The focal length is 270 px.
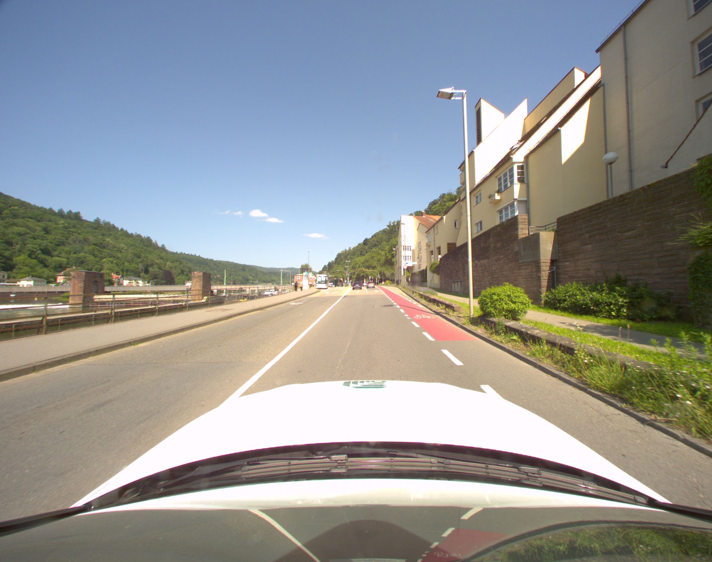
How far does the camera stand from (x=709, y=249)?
582 centimetres

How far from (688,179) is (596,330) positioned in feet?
15.6

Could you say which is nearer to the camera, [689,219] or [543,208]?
[689,219]

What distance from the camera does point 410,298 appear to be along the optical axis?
65.5ft

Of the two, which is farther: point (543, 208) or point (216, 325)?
point (543, 208)

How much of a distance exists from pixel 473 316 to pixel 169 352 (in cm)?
878

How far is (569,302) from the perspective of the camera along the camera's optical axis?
28.6ft

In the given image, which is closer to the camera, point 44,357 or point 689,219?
point 44,357

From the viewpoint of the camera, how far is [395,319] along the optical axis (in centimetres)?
1051

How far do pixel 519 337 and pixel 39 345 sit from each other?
11.0 metres

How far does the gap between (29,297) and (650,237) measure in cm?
1722

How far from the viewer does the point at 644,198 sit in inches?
309

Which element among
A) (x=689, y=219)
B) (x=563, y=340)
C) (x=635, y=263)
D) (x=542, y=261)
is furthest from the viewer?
(x=542, y=261)

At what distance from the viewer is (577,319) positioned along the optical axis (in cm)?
759

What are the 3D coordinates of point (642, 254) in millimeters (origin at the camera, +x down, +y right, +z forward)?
(-742, 8390, 7947)

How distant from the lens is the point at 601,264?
366 inches

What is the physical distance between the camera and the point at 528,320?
7402 millimetres

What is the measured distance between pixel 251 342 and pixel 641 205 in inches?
470

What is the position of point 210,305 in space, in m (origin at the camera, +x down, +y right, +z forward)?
(1.55, -8.90, 15.76)

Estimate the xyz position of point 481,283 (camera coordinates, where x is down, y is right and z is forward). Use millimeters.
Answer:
(278, 7884, 17470)

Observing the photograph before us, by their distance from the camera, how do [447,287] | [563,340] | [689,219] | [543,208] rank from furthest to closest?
1. [447,287]
2. [543,208]
3. [689,219]
4. [563,340]

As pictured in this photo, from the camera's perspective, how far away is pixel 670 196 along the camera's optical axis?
719 centimetres

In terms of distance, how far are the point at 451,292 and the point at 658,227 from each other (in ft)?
56.3
